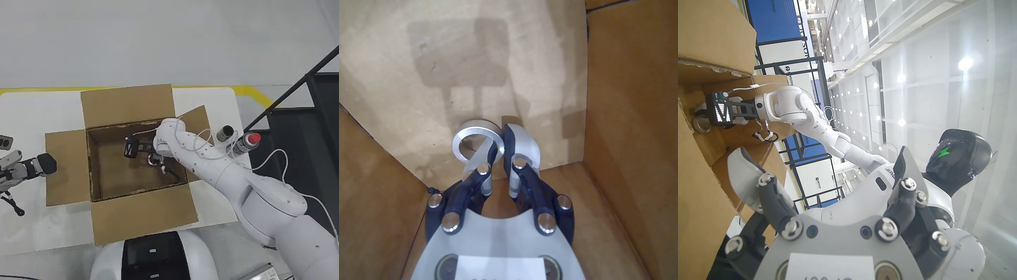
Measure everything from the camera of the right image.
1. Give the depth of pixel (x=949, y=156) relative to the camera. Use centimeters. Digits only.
45.7
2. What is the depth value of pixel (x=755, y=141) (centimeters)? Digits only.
44.0
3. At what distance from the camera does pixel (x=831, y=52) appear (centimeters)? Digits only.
640.1
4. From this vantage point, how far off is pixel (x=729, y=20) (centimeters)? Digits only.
20.3
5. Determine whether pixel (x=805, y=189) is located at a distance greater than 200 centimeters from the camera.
Yes.
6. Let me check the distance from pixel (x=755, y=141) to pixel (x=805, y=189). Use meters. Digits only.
3.632
